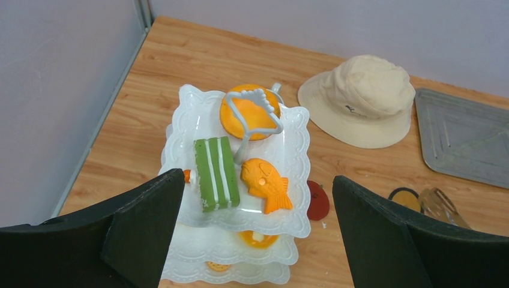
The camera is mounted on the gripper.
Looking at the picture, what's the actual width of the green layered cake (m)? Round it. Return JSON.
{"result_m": 0.03}
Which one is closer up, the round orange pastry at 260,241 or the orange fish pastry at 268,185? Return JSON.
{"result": "orange fish pastry"}
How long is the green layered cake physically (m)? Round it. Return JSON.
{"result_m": 0.06}
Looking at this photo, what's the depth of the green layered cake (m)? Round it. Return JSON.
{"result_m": 0.24}
